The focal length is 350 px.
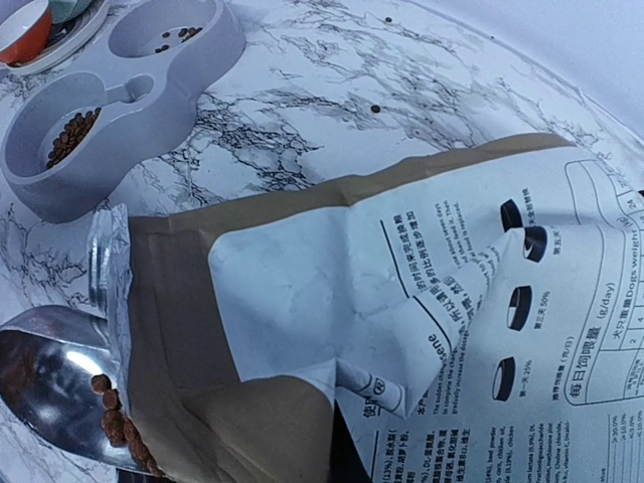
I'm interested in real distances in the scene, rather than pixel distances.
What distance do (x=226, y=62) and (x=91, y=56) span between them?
5.83 inches

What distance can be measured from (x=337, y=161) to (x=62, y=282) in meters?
0.26

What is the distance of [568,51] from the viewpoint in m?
0.33

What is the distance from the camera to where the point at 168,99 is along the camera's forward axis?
0.862 feet

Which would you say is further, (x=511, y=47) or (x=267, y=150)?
(x=511, y=47)

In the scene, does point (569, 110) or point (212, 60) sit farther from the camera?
point (569, 110)

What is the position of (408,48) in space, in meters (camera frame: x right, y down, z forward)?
(0.107, -0.215, 0.344)

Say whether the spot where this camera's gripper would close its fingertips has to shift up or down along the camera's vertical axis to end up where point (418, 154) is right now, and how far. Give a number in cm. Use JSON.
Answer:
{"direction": "up", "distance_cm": 12.7}

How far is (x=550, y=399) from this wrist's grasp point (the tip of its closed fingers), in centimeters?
16.2

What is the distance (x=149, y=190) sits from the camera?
0.28 m

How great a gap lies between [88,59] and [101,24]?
160 mm

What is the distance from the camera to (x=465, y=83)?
329mm

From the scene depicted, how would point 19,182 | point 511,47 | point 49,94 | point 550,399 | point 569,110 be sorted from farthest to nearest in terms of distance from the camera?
1. point 511,47
2. point 569,110
3. point 49,94
4. point 19,182
5. point 550,399

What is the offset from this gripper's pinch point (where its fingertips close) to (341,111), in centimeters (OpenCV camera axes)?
(2.5, -17.0, 21.4)

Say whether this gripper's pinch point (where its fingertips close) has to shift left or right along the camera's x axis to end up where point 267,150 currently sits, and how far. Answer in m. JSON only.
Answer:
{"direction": "left", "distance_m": 0.041}

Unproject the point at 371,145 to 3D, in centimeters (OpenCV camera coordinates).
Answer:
(5.1, -8.2, 29.5)

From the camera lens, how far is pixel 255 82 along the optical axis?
320 millimetres

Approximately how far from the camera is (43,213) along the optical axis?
25.4 centimetres

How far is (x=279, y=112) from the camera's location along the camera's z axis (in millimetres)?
306

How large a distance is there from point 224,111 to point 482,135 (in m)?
0.25

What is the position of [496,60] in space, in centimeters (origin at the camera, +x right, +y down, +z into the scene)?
(22.4, -21.8, 34.7)

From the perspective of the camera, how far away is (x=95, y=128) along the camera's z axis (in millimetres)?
240

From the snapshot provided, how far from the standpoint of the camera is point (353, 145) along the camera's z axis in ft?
0.97

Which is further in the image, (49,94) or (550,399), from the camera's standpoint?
(49,94)

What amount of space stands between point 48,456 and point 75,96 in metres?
0.35

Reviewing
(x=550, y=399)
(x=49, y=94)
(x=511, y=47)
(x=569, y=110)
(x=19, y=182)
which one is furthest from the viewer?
(x=511, y=47)

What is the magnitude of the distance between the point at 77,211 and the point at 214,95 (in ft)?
0.56
